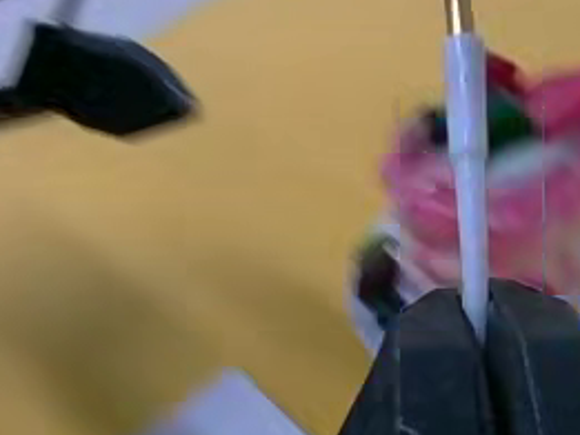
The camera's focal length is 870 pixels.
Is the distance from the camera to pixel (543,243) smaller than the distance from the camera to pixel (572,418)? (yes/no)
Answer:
no
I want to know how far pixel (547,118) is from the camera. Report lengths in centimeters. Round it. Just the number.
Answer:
25
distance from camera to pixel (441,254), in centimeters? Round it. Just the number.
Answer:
27
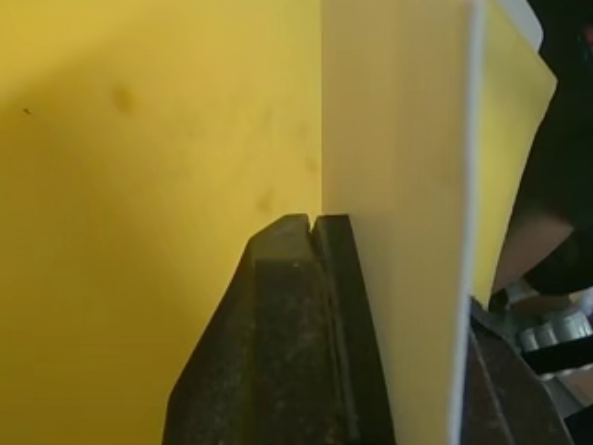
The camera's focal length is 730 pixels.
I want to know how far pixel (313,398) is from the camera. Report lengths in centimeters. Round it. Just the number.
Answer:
6
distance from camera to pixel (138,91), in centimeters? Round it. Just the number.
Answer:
15
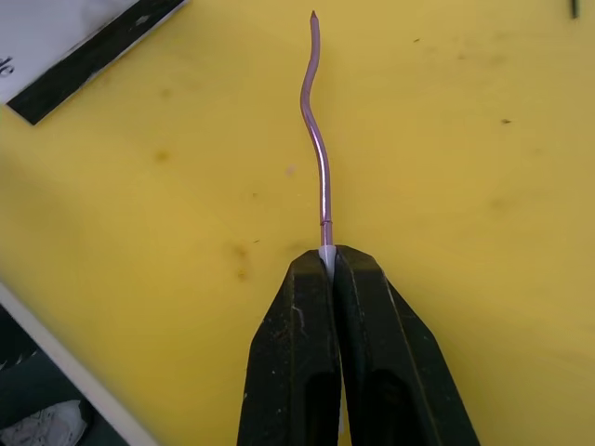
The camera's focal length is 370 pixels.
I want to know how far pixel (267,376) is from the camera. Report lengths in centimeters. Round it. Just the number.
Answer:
6
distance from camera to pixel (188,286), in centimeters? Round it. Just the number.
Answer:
11
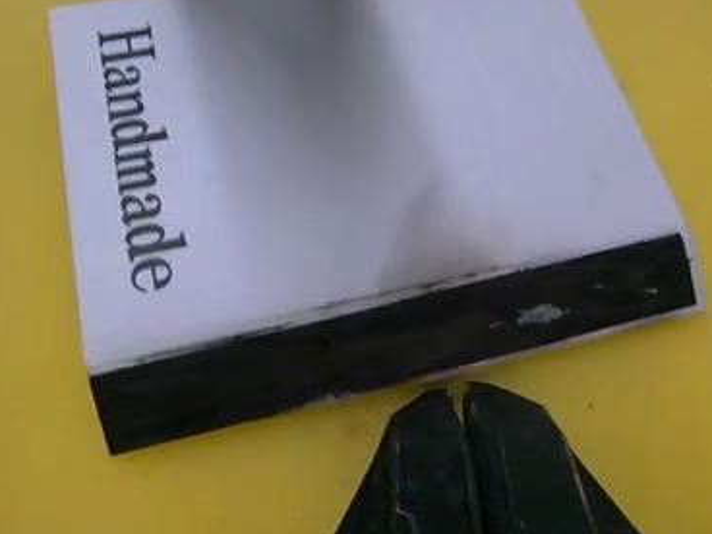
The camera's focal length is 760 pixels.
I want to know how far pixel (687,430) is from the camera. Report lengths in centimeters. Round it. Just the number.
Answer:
10
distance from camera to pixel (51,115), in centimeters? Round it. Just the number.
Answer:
13
